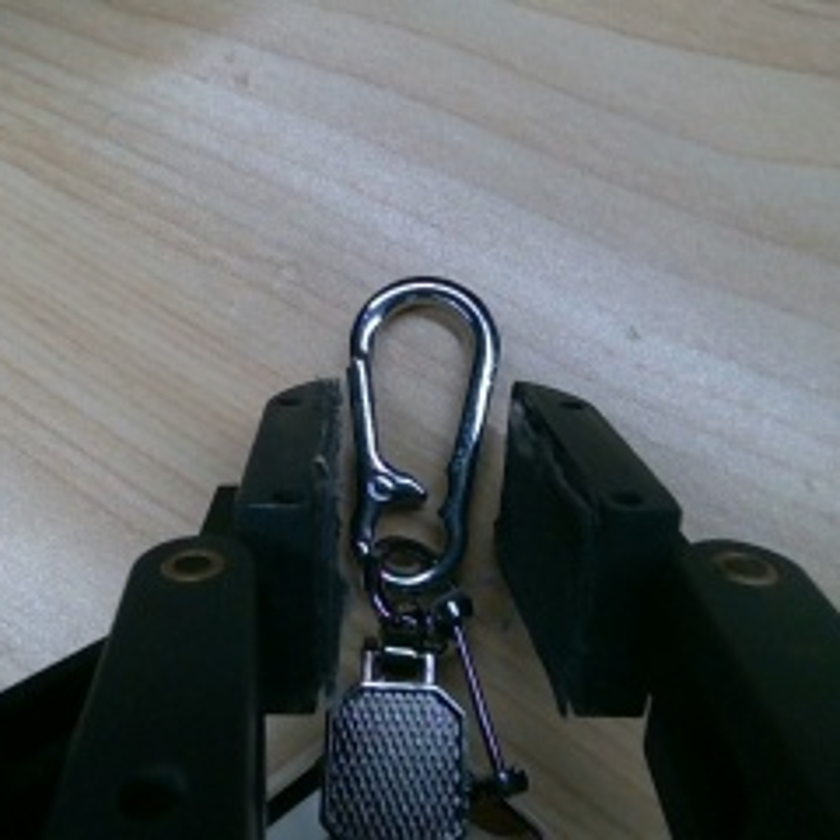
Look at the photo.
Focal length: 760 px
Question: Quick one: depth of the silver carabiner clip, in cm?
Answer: 9.3 cm

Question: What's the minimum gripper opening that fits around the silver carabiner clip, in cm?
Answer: 1.6 cm

